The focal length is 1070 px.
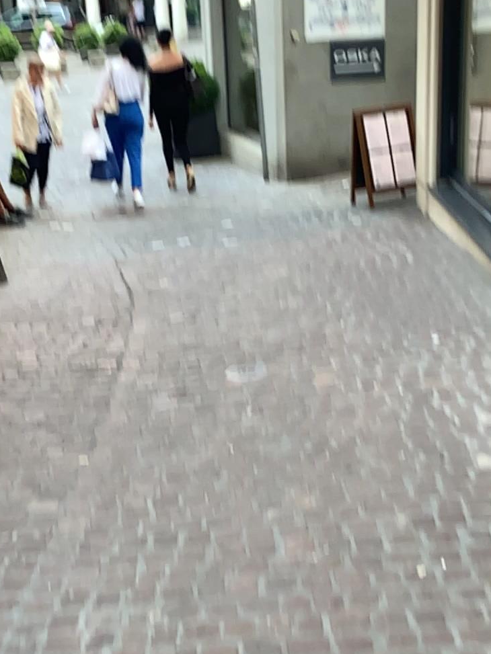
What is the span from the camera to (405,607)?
9.48 ft

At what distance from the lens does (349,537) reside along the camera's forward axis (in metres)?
3.33

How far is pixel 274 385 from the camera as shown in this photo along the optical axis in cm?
486

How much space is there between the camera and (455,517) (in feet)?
11.2

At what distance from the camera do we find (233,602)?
9.77ft

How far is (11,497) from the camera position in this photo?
3.79 m

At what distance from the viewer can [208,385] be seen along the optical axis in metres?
4.92

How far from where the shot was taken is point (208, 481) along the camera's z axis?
12.6 feet

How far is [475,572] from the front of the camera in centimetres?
305
